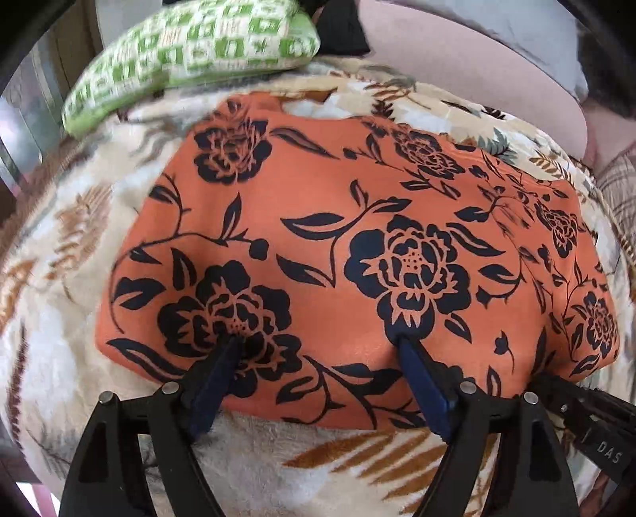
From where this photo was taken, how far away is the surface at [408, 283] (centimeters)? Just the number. 12.1
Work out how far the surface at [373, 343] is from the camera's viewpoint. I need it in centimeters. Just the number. 10.9
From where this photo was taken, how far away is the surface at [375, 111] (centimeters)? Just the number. 25.0
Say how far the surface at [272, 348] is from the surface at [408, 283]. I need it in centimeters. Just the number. 7.5
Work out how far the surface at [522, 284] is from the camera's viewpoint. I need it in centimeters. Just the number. 11.9
